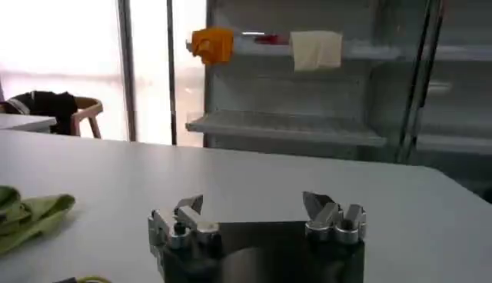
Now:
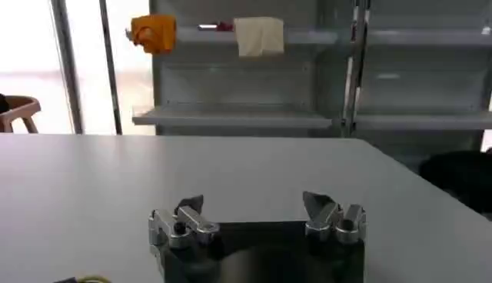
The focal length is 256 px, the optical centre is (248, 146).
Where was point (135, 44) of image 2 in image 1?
[194, 55]
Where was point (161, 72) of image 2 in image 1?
[212, 80]
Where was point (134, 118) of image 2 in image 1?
[187, 124]
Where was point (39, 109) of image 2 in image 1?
[102, 110]
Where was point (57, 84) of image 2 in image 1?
[117, 87]
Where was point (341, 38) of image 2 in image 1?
[404, 53]
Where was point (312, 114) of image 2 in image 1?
[364, 131]
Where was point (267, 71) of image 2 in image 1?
[317, 84]
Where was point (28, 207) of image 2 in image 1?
[123, 218]
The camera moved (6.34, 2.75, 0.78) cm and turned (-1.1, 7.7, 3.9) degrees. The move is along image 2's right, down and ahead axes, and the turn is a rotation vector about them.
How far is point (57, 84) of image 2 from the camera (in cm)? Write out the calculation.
Match in image 1: (117, 87)
Lens distortion: small
Corrected for the turn = (117, 87) rotated by (1.1, -7.7, -3.9) degrees = (65, 88)
Disparity in x = 65 − 57 = 8 px, too small to triangulate
Depth by eye ≈ 176.5 cm
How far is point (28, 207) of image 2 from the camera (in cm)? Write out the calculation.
Match in image 1: (123, 218)
Lens distortion: small
Corrected for the turn = (123, 218) rotated by (1.1, -7.7, -3.9) degrees = (84, 228)
Disparity in x = 84 − 28 = 56 px
Pixels from centre = 84 − 248 = -164 px
Depth = (focal length × move right − pixels from centre × move ahead) / disparity = (256 × 6.34 − (-164) × 0.78) / 56 = (1623.04 − (-127.92)) / 56 = 1750.96 / 56 = 31.3 cm
